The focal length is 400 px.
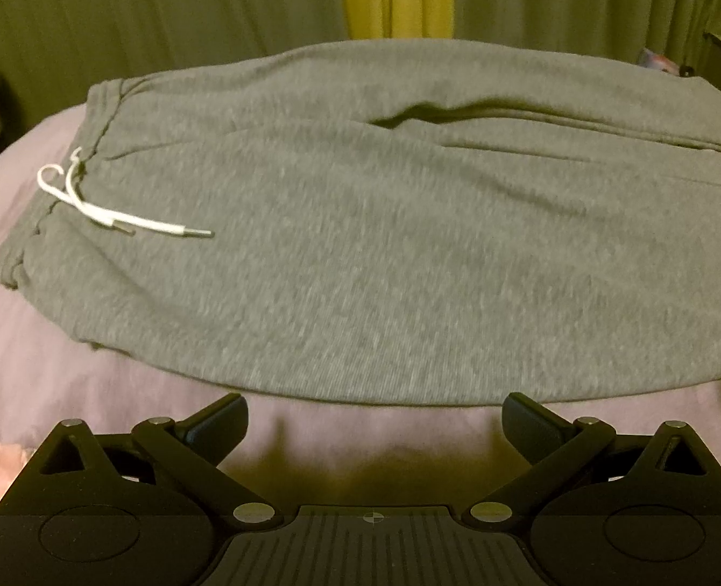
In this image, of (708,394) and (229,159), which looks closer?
(708,394)

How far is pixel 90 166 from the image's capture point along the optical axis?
0.30 m

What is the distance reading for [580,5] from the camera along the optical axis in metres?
0.89

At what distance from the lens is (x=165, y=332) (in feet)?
0.66

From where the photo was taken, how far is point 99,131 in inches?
13.24

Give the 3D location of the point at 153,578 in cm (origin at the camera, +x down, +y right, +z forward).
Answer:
(4.0, -3.0, 4.1)

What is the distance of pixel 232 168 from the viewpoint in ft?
0.92

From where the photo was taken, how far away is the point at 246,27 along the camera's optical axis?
94.3 cm

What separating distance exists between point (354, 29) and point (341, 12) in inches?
2.79

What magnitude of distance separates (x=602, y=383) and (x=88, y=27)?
4.730 feet

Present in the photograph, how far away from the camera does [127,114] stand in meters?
0.35

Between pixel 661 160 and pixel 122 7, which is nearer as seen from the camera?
pixel 661 160

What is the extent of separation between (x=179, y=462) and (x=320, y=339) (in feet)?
0.42

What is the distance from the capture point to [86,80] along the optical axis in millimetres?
954

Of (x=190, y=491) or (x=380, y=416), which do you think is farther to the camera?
(x=380, y=416)

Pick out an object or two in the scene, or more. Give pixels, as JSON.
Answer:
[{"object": "mauve cover", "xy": [21, 374]}]

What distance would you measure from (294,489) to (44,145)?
23.65 inches

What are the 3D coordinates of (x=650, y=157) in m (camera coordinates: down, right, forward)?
(-0.116, 0.242, 0.258)
